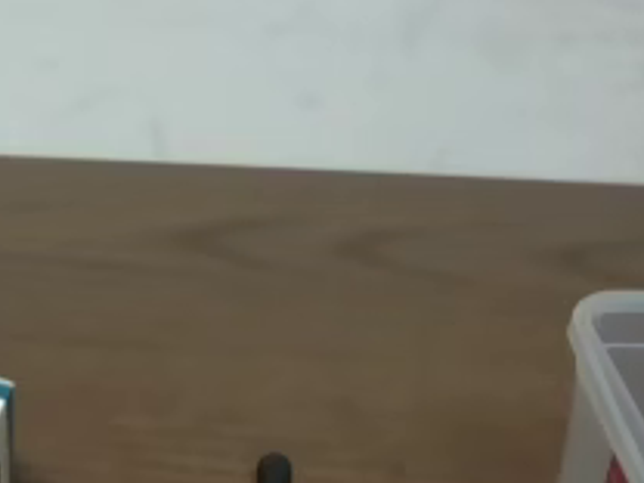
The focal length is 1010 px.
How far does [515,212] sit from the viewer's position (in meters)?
0.59

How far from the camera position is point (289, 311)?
1.567 feet

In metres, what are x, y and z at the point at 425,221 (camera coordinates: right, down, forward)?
(0.056, -0.010, 0.574)

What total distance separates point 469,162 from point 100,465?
1.108ft

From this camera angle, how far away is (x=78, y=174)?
59.7 cm

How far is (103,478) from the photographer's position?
14.23 inches

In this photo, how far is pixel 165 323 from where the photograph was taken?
18.12 inches

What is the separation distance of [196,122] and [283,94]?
2.14 inches

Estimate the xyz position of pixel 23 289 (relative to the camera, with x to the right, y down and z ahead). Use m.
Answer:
(-0.145, 0.023, 0.475)

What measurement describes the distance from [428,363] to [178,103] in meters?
0.24

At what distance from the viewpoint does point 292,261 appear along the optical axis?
52.2 centimetres

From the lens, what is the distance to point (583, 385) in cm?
28.1

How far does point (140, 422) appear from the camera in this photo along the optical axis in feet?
1.29

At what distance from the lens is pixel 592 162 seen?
0.63 m

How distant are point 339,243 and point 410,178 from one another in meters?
0.10

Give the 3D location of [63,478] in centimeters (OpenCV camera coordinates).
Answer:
(-9.6, 8.8, 35.9)
